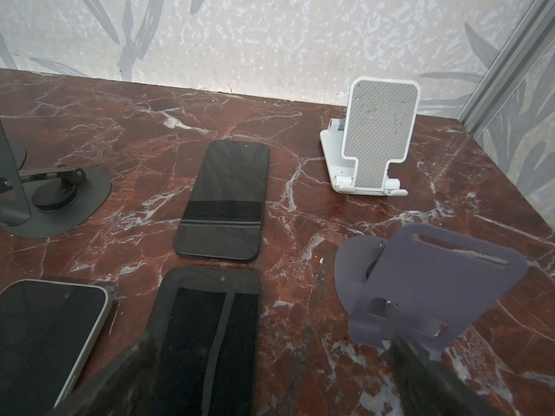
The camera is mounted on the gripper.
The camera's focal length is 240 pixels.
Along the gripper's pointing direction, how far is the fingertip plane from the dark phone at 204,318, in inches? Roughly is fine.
2 in.

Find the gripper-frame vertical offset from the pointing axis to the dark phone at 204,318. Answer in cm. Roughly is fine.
Down: 4 cm.

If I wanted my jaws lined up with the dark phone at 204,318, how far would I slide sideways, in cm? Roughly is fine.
Left: 4 cm.

